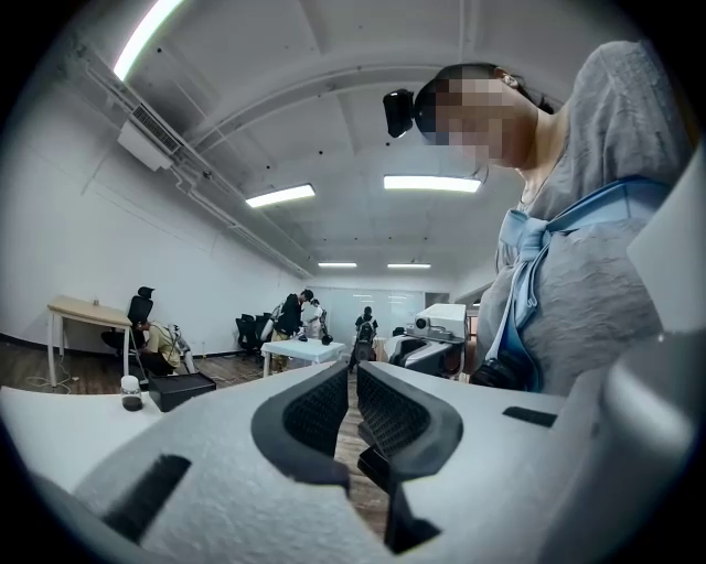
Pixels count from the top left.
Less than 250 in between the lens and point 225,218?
yes
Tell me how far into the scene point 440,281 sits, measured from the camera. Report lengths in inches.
Around 192.7 in.
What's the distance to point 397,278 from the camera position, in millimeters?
Looks like 5231 mm.
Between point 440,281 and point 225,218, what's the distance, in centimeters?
approx 574.4 cm
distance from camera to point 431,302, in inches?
Maybe 191.1 in.
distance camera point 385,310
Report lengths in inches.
Its depth is about 197.2 in.
